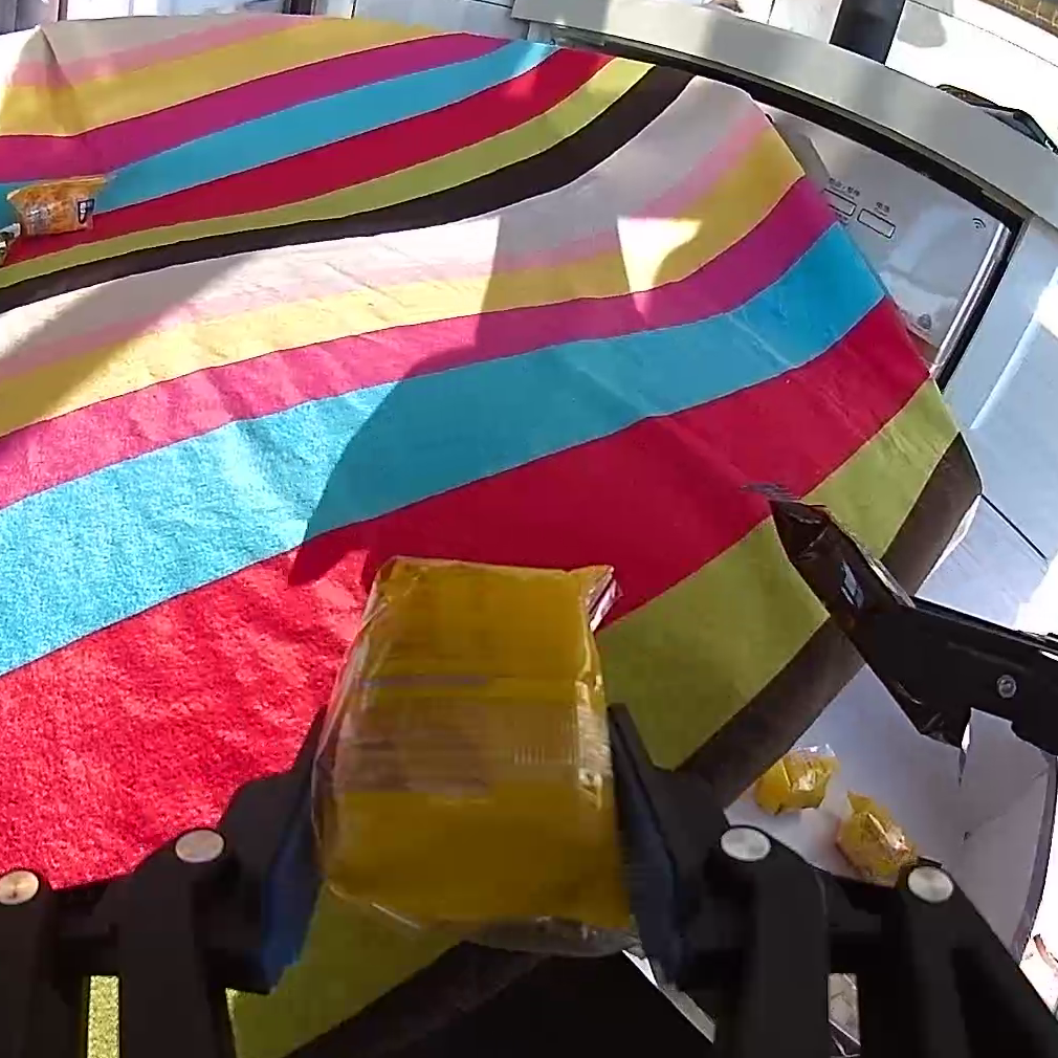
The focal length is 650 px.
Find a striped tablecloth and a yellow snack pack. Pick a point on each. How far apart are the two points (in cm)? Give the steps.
Striped tablecloth: at (61, 526), depth ≈ 16.5 cm
Yellow snack pack: at (469, 733), depth ≈ 9.2 cm
Offset across the image ≈ 12.9 cm
Depth offset = 16.5 - 9.2 = 7.3 cm
Straight-line distance = sqrt(offset across the image^2 + depth offset^2) = sqrt(12.9^2 + 7.3^2) = 14.8 cm
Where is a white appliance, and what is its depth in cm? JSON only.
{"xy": [939, 243], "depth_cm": 35.0}
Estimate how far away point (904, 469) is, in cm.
30.1
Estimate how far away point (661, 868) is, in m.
0.076
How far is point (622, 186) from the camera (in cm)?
43.6
